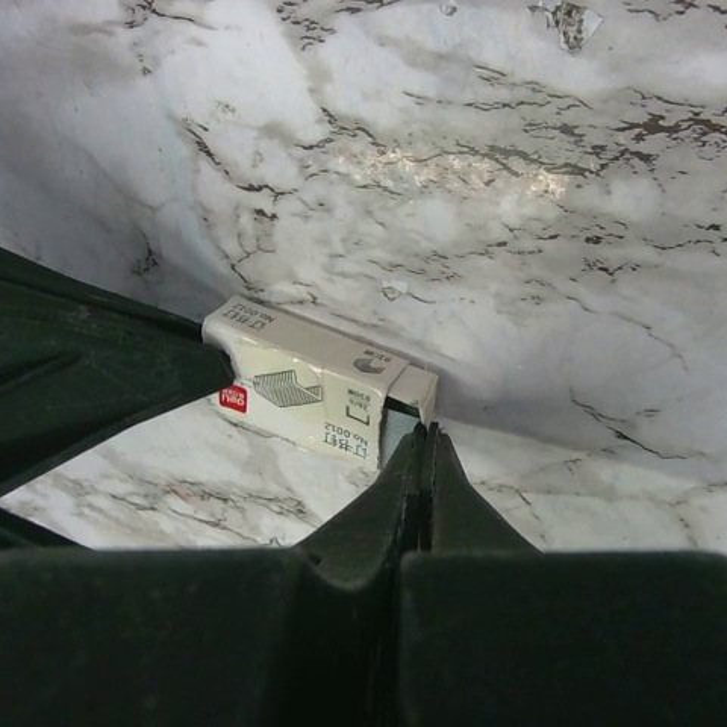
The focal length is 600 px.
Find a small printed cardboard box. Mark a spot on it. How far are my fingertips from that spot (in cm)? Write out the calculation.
Where the fingertips would meet: at (428, 445), depth ≈ 14.9 cm
Small printed cardboard box: at (315, 386), depth ≈ 15.2 cm
Forward = object depth - fingertip depth = 15.2 - 14.9 = 0.3 cm
Right of the fingertips ≈ -2.9 cm
Down from the fingertips ≈ -1.4 cm
Total distance = √(forward² + right² + down²) = √(0.3² + (-2.9)² + (-1.4)²) = 3.2 cm
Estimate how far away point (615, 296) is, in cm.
12.2
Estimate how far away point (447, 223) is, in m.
0.128
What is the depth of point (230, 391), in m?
0.166
